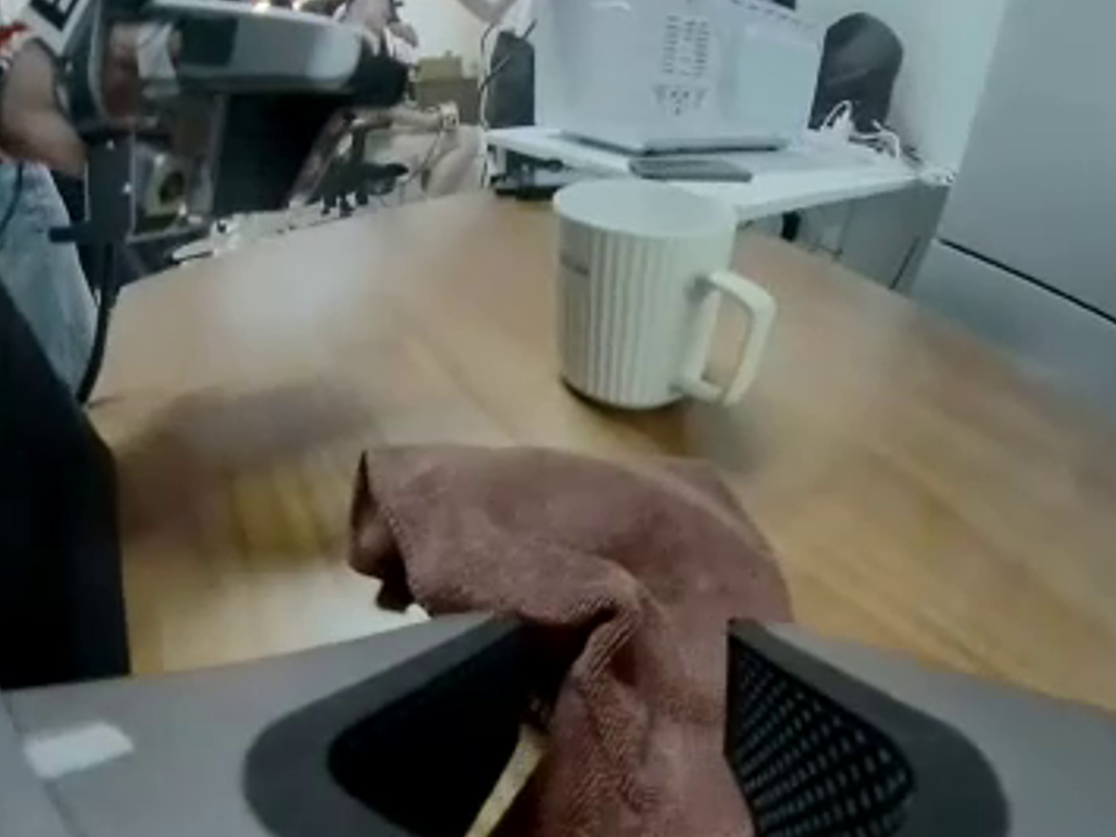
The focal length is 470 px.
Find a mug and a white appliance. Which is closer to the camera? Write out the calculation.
Mug: at (649, 253), depth ≈ 19.7 cm
White appliance: at (649, 58), depth ≈ 57.6 cm
Compare the depths: 19.7 < 57.6
Closer: mug
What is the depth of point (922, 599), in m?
0.171
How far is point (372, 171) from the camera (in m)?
2.010
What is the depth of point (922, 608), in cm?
16.7
